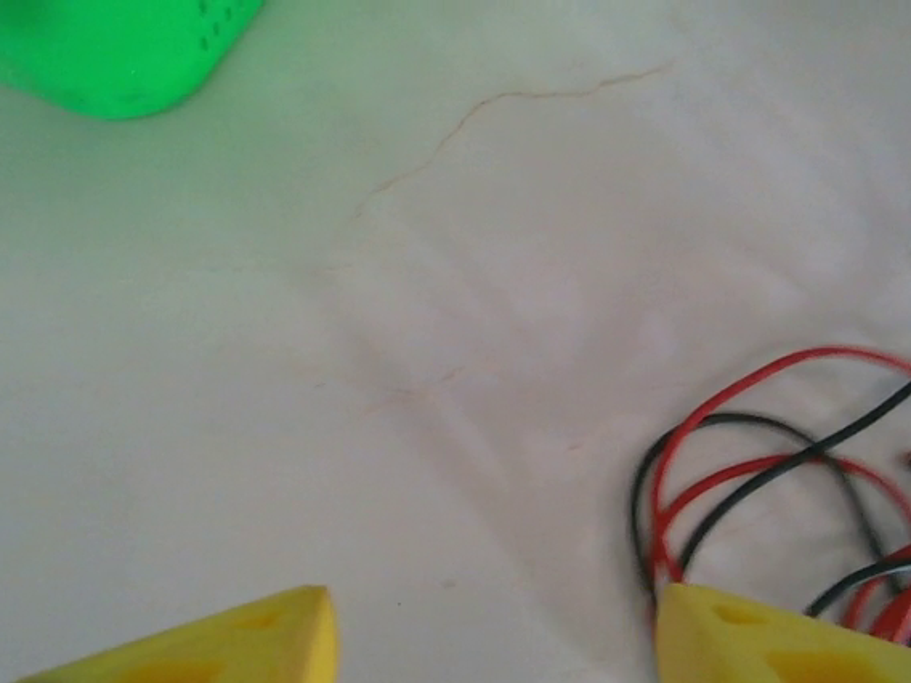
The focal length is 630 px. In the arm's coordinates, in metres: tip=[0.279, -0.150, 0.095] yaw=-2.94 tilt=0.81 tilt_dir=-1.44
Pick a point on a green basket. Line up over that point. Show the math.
Green basket: at (97, 56)
Going straight down, the gripper lands at: (476, 621)
Error right in the image ~ -0.108 m
Error up in the image ~ 0.151 m
Image right, in the arm's axes = (cos(yaw), sin(yaw)) = (cos(-2.94), sin(-2.94)) = (-0.980, -0.200)
Image up, in the arm's axes = (-sin(yaw), cos(yaw)) = (0.200, -0.980)
Move = error right * image right + error up * image up = -0.108 * (-0.980, -0.200) + 0.151 * (0.200, -0.980) = (0.136, -0.126) m
Target = tip + move = (0.279, -0.150) + (0.136, -0.126) = (0.415, -0.276) m
Length of the move = sqrt(0.136**2 + (-0.126)**2) = 0.185 m
Lined up before the move (within 0.02 m)? 0.185 >= 0.02, so no
